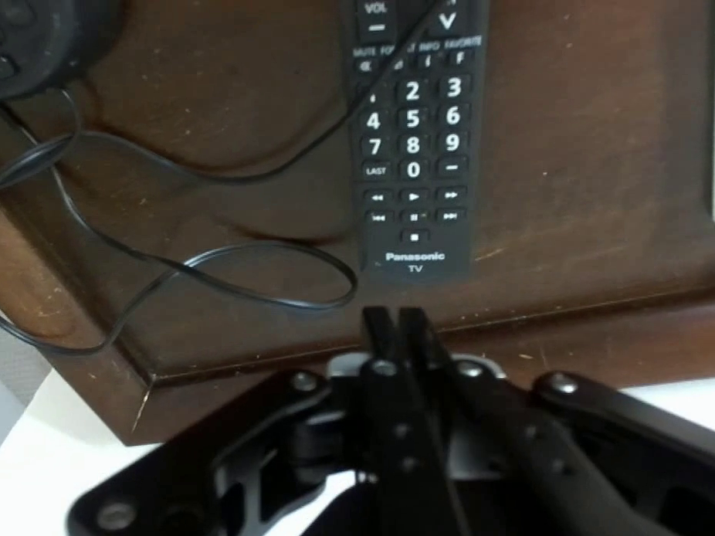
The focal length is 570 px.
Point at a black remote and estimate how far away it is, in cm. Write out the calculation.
Position in the image: (415, 124)
Endpoints: (351, 140), (479, 140)
Size in pixels = 479 - 351 = 128 px
Real size ≈ 4.8 cm
Depth = focal length · real size / size in pixels = 570 · 4.8 / 128 = 21.4 cm
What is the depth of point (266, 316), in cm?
32.9
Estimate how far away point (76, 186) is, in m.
0.293
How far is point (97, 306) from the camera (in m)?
0.346
